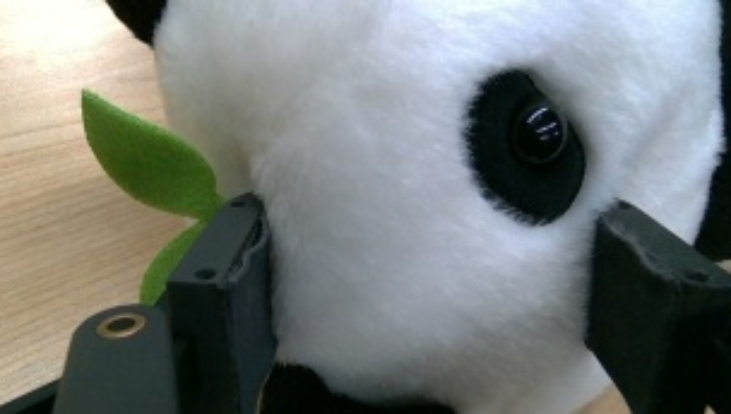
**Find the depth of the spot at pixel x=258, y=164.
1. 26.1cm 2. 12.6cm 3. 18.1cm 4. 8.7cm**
4. 8.7cm

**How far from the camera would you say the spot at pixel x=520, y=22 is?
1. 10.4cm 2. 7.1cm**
2. 7.1cm

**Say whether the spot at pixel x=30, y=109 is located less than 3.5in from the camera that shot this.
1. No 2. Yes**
1. No

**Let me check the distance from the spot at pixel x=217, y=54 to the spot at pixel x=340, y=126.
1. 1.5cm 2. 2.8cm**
2. 2.8cm

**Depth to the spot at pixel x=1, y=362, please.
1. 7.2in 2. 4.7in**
2. 4.7in

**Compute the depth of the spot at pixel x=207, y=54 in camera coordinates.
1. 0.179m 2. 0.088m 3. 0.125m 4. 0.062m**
2. 0.088m

